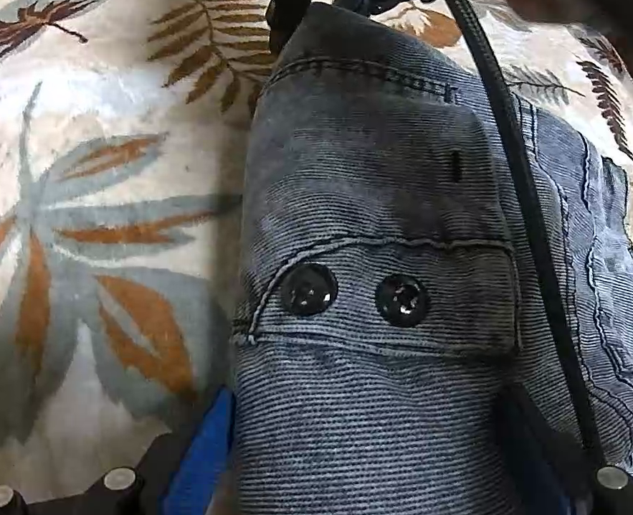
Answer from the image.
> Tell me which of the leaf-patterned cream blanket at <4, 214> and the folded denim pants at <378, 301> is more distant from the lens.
the leaf-patterned cream blanket
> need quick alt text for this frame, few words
Folded gray garment on leaf-print fabric
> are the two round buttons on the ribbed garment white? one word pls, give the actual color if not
Black
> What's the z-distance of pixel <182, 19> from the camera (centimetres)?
25.6 cm
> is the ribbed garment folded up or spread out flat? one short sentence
It's folded up.
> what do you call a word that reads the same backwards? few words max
A palindrome
